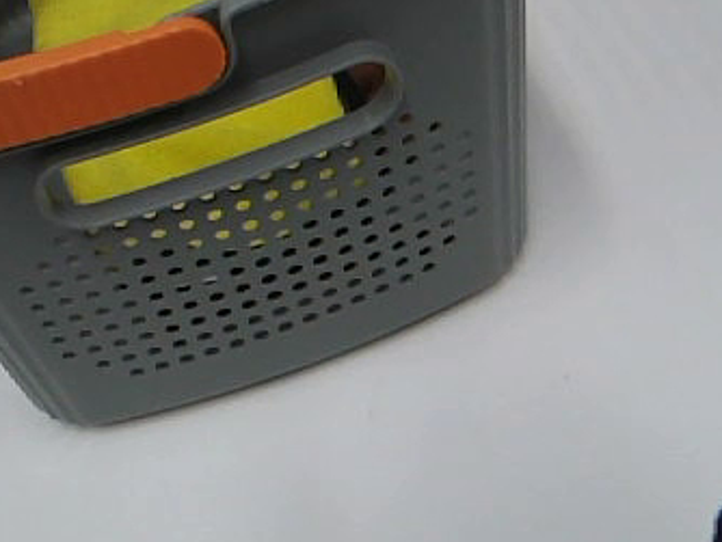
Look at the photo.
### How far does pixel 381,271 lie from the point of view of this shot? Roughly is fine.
40 centimeters

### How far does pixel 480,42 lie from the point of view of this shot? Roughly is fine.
33 centimeters

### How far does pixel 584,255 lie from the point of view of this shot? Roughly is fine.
44 centimeters

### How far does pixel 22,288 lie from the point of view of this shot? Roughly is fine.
35 centimeters

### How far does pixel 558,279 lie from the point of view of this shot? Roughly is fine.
44 centimeters

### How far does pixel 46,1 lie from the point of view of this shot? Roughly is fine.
53 centimeters

